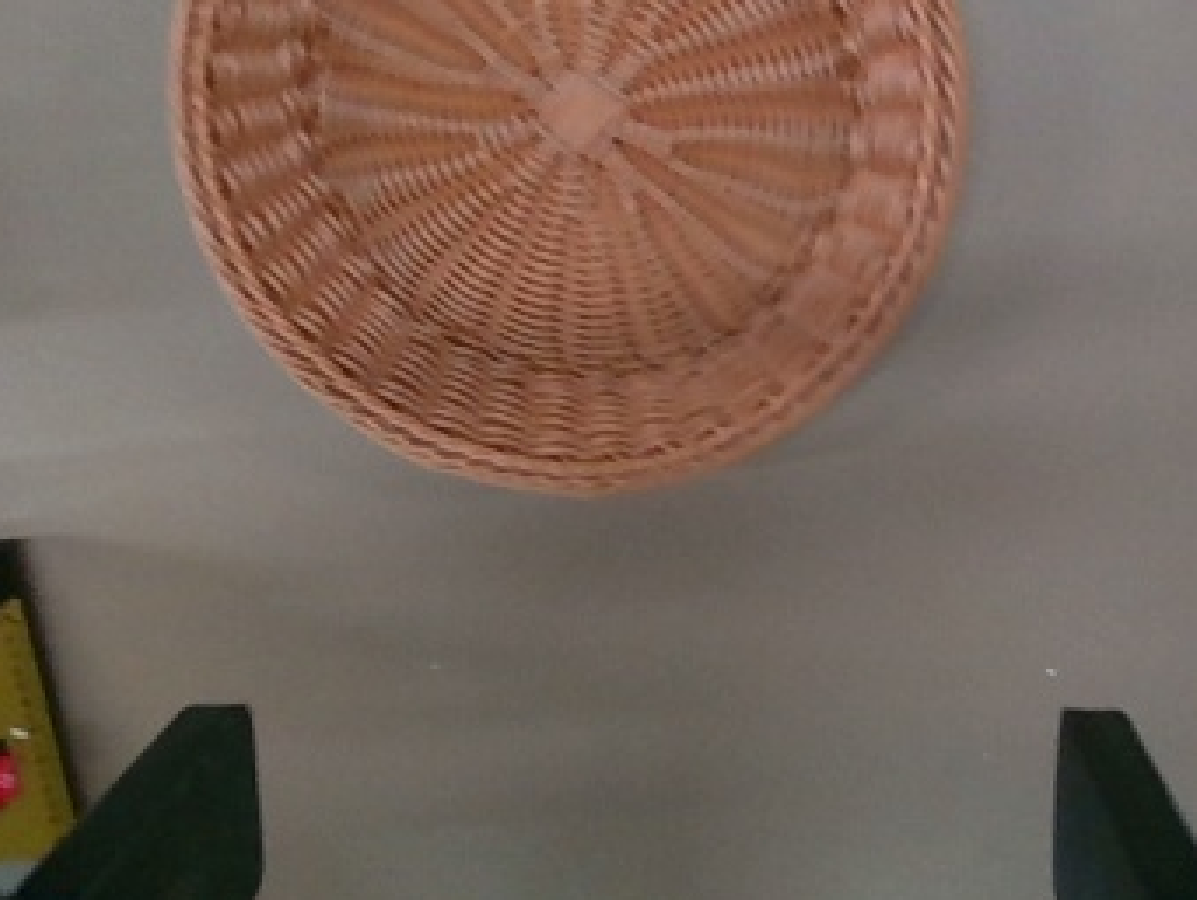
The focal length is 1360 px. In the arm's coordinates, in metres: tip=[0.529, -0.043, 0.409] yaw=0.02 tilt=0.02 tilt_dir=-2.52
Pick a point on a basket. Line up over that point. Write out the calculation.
Basket: pixel (568, 85)
Where the gripper would land: (753, 249)
Gap right in the picture: about -0.073 m
Gap up in the picture: about 0.066 m
Picture right, in the arm's axes = (cos(yaw), sin(yaw)) = (cos(0.02), sin(0.02)) = (1.000, 0.020)
Picture up, in the arm's axes = (-sin(yaw), cos(yaw)) = (-0.020, 1.000)
Move = gap right * picture right + gap up * picture up = -0.073 * (1.000, 0.020) + 0.066 * (-0.020, 1.000) = (-0.074, 0.065) m
Goal = tip + move = (0.529, -0.043) + (-0.074, 0.065) = (0.455, 0.022) m
Length of the move = sqrt((-0.074)^2 + 0.065^2) = 0.098 m
Lined up before moving (within 0.02 m)? 0.098 >= 0.02, so no
